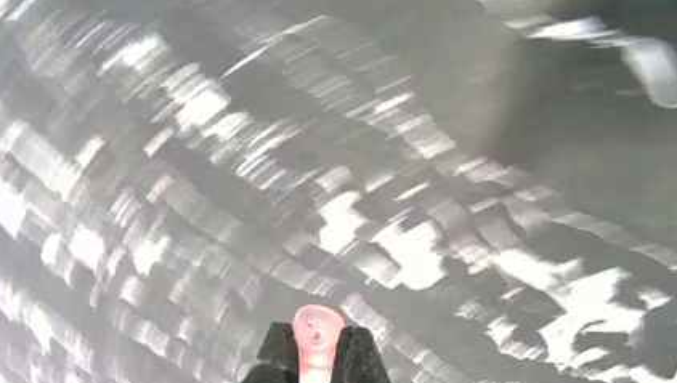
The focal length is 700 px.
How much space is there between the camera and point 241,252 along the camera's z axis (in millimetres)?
260

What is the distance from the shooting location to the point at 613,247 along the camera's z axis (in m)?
0.160

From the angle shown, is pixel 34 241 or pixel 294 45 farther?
pixel 34 241

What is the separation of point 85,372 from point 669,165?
441 mm

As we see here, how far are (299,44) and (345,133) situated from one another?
27 mm

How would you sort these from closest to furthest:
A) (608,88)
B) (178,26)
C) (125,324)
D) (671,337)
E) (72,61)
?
(608,88) < (671,337) < (178,26) < (72,61) < (125,324)

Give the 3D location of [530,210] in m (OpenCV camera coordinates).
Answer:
(0.047, 0.005, 0.169)

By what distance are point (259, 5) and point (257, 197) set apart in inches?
2.81

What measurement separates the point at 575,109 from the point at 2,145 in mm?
270

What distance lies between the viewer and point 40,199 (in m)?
0.337

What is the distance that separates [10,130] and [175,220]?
9.5 centimetres

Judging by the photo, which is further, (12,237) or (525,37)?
(12,237)

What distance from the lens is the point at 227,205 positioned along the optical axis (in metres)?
0.246

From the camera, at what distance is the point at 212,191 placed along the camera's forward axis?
0.246m

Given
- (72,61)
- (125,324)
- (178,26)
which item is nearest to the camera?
(178,26)

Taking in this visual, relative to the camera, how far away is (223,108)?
214 millimetres

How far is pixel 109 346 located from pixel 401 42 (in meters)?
0.325

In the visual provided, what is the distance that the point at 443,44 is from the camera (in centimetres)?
15.6

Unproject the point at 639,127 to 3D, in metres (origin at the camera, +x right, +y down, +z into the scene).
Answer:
(0.061, -0.013, 0.140)

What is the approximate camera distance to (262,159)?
0.218m

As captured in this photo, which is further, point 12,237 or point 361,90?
point 12,237

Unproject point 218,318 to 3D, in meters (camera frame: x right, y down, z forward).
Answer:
(-0.053, 0.056, 0.306)

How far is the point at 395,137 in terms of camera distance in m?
0.180
